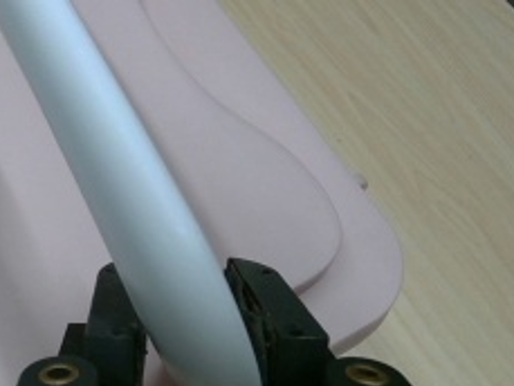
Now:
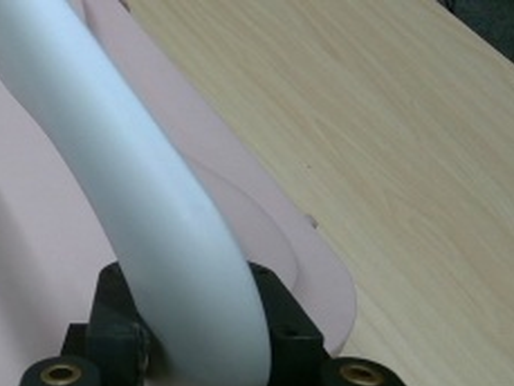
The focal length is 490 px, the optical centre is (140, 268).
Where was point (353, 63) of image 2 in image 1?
[391, 38]
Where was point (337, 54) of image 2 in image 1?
[375, 28]
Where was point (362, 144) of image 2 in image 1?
[394, 122]
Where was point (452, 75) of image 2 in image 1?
[492, 57]
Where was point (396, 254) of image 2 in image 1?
[422, 237]
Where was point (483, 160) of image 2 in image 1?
out of view
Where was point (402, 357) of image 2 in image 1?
[422, 342]
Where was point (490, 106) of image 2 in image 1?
out of view
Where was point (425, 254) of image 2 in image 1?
[451, 239]
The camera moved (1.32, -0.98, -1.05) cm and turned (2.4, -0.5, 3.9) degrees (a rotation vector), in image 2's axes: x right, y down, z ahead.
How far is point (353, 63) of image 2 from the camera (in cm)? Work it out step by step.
Match in image 1: (391, 38)
Lens distortion: small
Without the rotation = (391, 38) rotated by (-2.4, 0.5, -3.9) degrees = (376, 45)
Shift in x = 376 - 353 = 23 px
Pixels from centre = 376 - 140 = 236 px
Depth = (focal length * move right - pixels from centre * move ahead) / shift = (490 * 1.32 - 236 * (-1.05)) / 23 = (646.8 - (-247.8)) / 23 = 894.6 / 23 = 38.9 cm
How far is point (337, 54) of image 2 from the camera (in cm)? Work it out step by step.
Match in image 1: (375, 28)
Lens distortion: small
Without the rotation = (375, 28) rotated by (-2.4, 0.5, -3.9) degrees = (360, 37)
Shift in x = 360 - 337 = 23 px
Pixels from centre = 360 - 140 = 220 px
Depth = (focal length * move right - pixels from centre * move ahead) / shift = (490 * 1.32 - 220 * (-1.05)) / 23 = (646.8 - (-231)) / 23 = 877.8 / 23 = 38.2 cm
